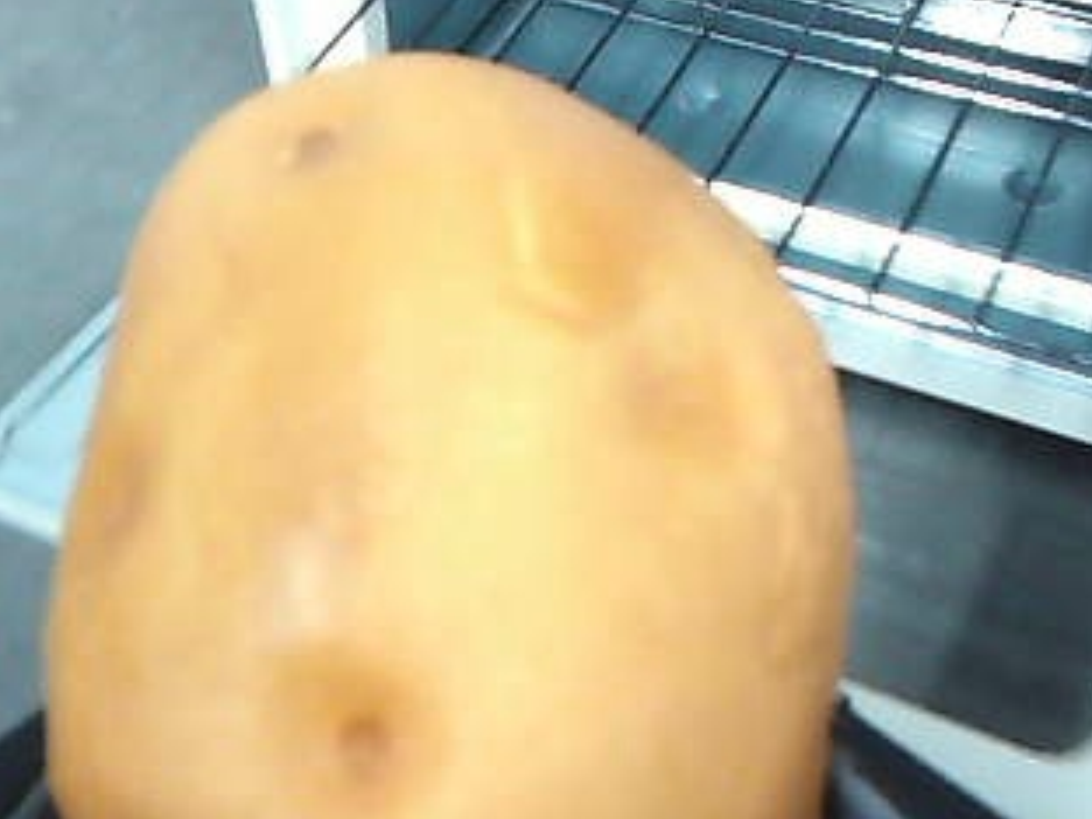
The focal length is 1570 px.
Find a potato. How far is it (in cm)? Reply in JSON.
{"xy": [463, 628], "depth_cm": 8.9}
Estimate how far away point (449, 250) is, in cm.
9.7
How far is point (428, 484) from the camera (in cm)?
9.1
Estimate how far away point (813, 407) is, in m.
0.11
